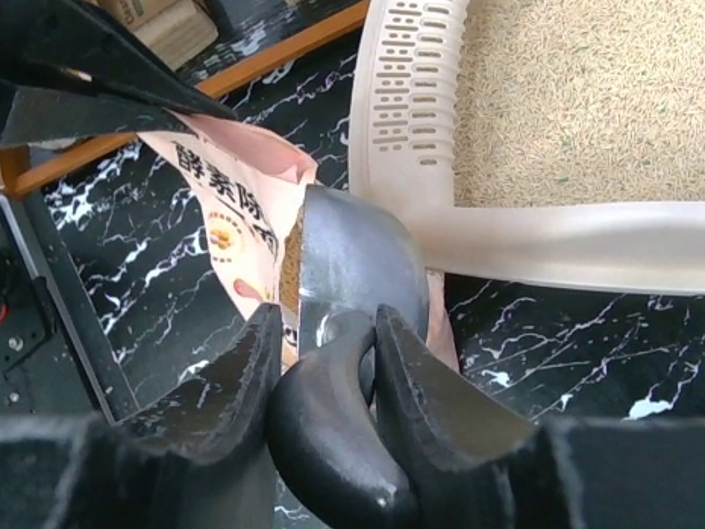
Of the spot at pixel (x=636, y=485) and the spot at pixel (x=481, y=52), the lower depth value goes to the spot at pixel (x=636, y=485).
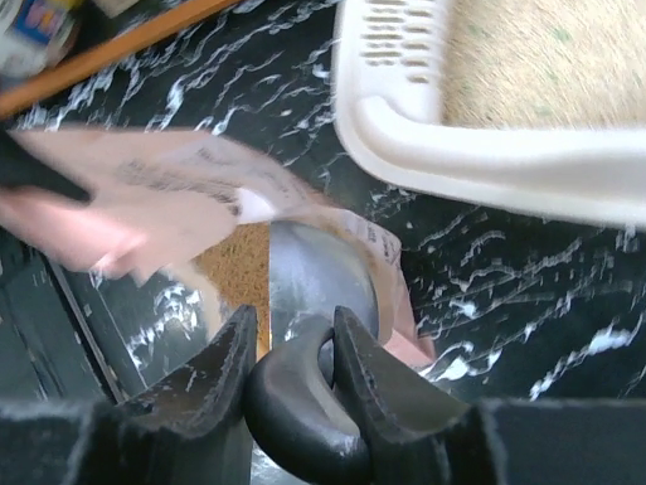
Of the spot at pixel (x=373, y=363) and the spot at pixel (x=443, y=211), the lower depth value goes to the spot at pixel (x=373, y=363).
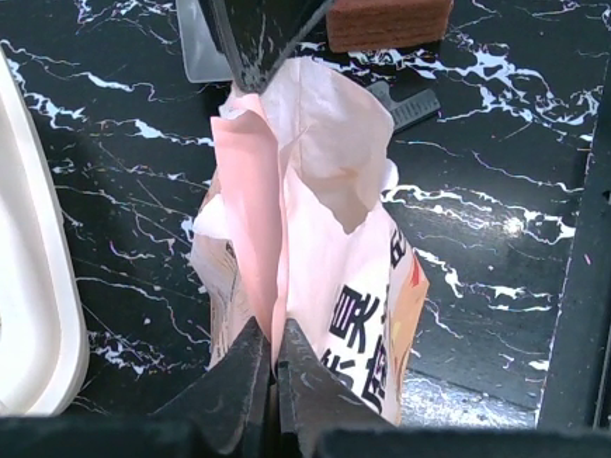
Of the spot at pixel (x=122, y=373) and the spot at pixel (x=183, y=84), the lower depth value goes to the spot at pixel (x=122, y=373).
